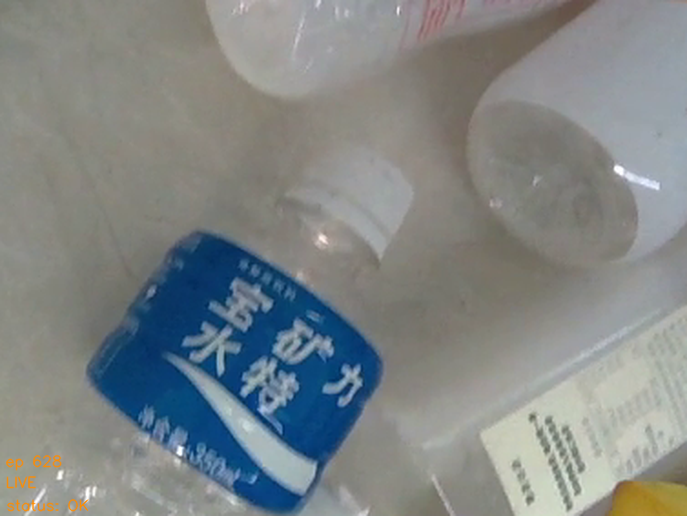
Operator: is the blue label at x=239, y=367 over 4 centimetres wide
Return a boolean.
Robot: True
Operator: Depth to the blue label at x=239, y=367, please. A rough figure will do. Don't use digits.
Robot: Fifteen centimetres
